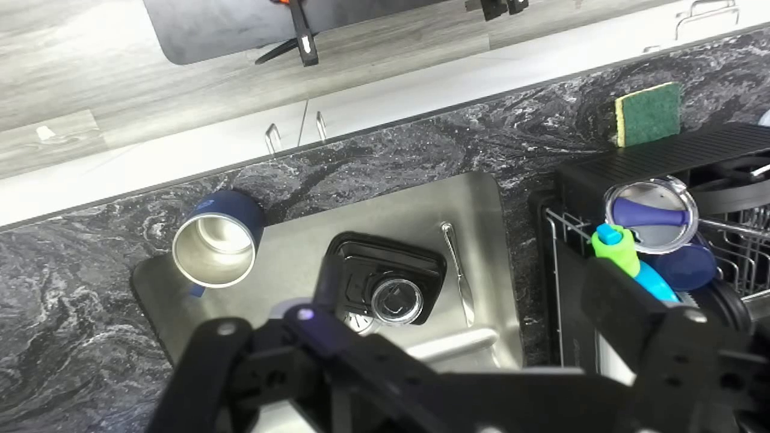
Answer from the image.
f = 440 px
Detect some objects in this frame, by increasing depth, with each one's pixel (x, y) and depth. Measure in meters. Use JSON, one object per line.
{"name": "dark blue cup", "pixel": [693, 266], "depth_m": 0.515}
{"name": "black dish rack", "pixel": [565, 216], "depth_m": 0.539}
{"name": "blue metal mug", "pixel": [216, 245], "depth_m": 0.565}
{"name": "green yellow sponge", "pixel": [651, 114], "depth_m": 0.581}
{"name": "black plastic container", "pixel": [369, 260], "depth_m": 0.736}
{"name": "stainless steel sink", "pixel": [290, 253], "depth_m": 0.758}

